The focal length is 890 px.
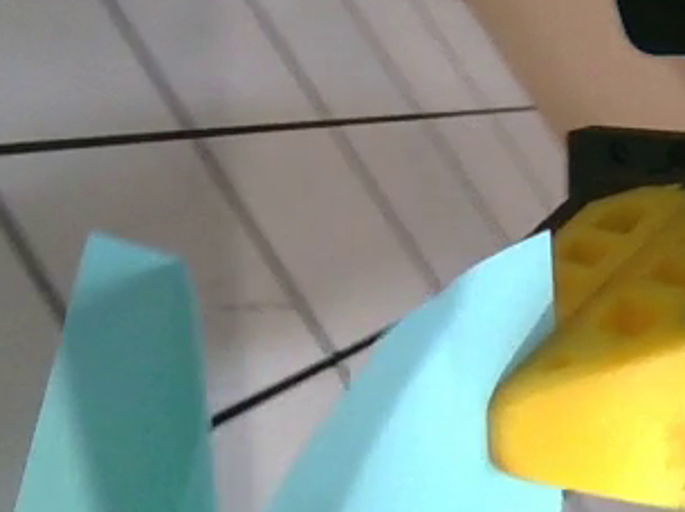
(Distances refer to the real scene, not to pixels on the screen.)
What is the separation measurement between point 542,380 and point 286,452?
0.155m

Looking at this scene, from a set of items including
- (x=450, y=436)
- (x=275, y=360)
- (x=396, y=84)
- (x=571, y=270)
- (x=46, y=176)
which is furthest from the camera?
(x=396, y=84)

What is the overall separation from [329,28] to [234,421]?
0.899ft

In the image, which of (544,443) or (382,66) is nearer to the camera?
(544,443)

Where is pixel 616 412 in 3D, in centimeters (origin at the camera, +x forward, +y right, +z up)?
(13.8, 4.4, -2.5)

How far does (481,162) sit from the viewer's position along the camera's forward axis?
1.767ft

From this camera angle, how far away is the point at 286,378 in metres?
0.300

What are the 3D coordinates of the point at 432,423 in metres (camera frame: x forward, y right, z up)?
(0.121, 0.013, -0.023)

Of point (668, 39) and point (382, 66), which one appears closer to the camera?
point (668, 39)

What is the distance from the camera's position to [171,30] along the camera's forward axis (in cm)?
37.1

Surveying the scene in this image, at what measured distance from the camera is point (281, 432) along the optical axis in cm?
28.3

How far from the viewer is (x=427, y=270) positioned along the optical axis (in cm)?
41.4

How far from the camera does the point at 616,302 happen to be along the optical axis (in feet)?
0.489

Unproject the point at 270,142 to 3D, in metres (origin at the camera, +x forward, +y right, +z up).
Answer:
(0.378, -0.029, 0.046)

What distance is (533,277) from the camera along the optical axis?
0.465ft

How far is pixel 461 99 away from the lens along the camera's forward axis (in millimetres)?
571

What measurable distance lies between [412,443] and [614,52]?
0.630 metres

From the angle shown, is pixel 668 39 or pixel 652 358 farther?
pixel 668 39

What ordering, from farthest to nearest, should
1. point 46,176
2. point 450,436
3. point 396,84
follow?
point 396,84 > point 46,176 > point 450,436

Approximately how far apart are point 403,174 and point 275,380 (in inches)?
7.22

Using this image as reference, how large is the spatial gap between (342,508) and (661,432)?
0.206 ft

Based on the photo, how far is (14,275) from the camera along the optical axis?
0.805 ft

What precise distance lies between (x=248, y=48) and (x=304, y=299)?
0.135 meters
